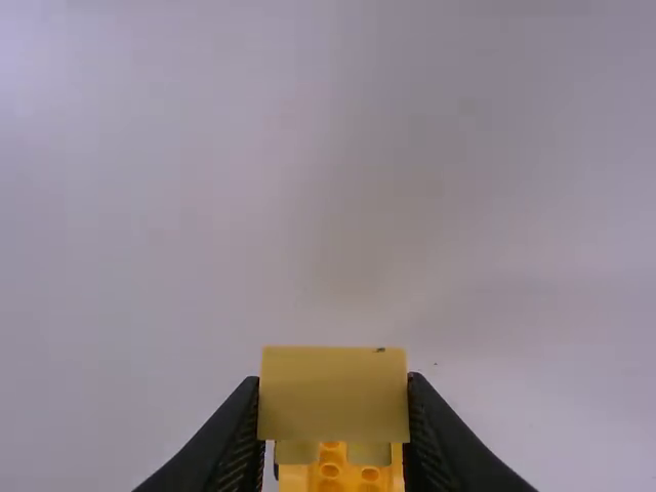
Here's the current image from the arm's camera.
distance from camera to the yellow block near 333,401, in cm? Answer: 8.5 centimeters
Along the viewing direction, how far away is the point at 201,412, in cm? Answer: 18.5 centimeters
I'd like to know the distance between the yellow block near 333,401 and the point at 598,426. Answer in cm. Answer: 14.5 centimeters
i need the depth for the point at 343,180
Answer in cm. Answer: 14.1 centimeters
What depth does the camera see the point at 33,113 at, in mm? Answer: 142 millimeters
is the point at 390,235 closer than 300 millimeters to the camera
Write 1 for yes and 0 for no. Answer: 1
